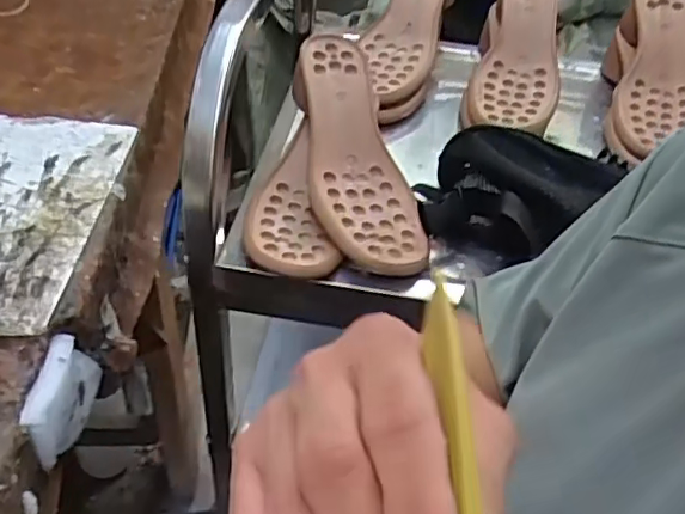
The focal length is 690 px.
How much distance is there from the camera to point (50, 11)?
0.934 meters

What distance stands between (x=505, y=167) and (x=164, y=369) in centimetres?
67.6

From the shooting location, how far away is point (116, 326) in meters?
0.630

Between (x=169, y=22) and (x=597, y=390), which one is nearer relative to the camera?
(x=597, y=390)

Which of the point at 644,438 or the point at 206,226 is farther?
the point at 206,226

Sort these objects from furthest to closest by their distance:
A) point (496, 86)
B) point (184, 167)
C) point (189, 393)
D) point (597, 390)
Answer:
point (189, 393) > point (496, 86) > point (184, 167) > point (597, 390)

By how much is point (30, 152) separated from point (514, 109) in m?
0.499

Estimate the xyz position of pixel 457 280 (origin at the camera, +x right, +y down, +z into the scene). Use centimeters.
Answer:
(9.5, 1.9, 57.4)

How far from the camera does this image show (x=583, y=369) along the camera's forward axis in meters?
0.313

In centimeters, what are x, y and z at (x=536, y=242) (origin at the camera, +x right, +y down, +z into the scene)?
(15.9, -1.2, 56.7)

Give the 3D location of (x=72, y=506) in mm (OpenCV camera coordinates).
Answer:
(-441, 407, 1129)

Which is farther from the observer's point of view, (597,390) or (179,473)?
(179,473)

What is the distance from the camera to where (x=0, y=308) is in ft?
1.786

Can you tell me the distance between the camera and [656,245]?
11.64 inches

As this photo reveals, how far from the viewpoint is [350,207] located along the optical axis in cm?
58.2

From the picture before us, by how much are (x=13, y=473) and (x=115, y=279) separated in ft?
0.709

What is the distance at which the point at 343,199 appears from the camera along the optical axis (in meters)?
0.584

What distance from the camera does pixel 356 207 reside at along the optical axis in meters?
0.585

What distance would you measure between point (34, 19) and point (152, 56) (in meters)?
0.191

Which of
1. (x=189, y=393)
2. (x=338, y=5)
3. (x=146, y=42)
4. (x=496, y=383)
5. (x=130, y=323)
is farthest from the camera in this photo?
(x=338, y=5)

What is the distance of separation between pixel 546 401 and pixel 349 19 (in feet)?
4.097

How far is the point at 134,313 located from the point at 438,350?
534 millimetres

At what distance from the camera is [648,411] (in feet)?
0.907
